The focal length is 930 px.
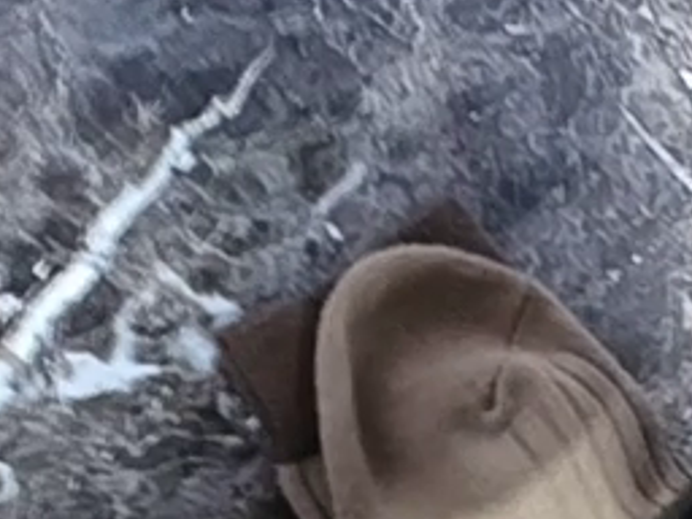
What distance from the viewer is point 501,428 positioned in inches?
6.88

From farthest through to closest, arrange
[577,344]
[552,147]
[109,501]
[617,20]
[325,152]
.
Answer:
[617,20]
[552,147]
[325,152]
[577,344]
[109,501]

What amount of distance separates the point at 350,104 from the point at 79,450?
0.331 ft

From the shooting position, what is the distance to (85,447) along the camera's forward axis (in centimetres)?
16.6

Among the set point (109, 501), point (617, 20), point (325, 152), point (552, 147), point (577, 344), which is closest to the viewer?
point (109, 501)

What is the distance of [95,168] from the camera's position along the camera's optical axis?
0.190 m

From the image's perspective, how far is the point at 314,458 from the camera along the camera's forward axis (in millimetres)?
176

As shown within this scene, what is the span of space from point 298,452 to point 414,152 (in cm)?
7.7

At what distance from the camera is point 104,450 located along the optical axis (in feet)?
0.547

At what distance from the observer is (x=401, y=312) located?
0.584 ft

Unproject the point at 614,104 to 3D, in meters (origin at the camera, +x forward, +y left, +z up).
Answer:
(0.242, -0.072, 0.042)

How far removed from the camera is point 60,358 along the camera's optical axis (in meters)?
0.172

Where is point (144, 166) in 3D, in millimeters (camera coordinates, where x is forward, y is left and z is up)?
(193, 43, 20)

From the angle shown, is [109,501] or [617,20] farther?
[617,20]

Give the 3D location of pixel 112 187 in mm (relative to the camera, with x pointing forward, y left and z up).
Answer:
(189, 49, 15)

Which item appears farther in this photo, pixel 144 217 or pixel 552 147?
pixel 552 147

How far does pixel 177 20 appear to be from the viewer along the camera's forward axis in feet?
0.692

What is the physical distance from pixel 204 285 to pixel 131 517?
4.9cm

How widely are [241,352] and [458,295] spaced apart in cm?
4.4

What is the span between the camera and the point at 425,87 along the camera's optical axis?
0.224 meters

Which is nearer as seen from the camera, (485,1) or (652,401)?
(652,401)

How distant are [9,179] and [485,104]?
115 mm

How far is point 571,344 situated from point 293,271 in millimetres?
60
